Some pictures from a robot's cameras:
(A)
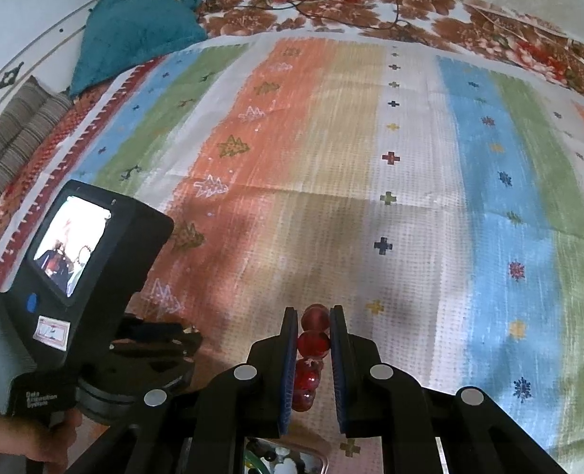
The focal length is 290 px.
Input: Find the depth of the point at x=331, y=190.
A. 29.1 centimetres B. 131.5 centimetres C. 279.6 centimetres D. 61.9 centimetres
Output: A
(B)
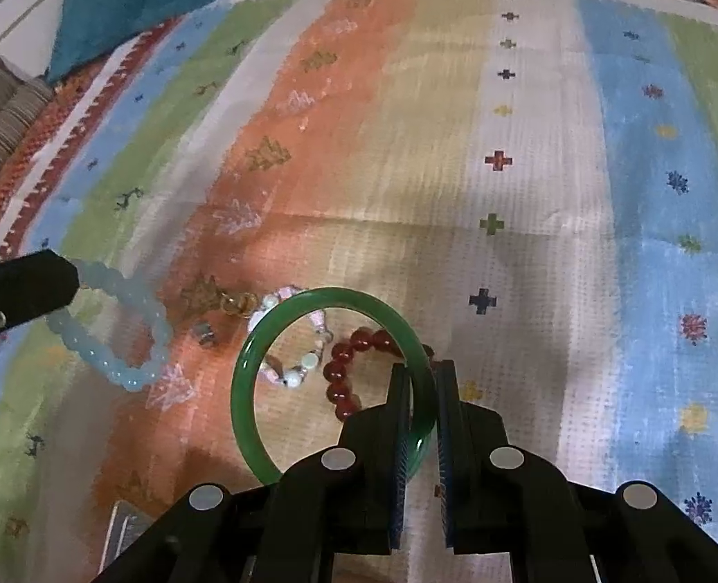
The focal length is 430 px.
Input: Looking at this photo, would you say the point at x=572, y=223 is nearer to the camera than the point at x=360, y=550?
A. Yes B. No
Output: B
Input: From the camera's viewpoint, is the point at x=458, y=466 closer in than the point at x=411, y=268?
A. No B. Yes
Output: B
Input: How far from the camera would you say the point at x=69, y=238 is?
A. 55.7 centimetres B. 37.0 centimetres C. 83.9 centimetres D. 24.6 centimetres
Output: B
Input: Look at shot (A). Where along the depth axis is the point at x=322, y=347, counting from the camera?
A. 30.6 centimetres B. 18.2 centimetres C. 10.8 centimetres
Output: C
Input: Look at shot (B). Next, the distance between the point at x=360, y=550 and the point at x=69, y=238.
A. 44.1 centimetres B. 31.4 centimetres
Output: A
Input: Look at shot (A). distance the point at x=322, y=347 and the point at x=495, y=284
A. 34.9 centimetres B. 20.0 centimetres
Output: B
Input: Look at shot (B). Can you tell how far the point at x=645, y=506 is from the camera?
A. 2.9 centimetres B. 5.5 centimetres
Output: B
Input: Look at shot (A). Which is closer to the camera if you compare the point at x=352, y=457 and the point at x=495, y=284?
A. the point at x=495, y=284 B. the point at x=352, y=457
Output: B
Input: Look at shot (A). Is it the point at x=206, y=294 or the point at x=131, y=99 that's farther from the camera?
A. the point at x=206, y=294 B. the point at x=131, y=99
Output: B
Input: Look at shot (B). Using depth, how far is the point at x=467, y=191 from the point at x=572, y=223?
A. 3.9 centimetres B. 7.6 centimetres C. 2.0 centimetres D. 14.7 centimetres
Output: B
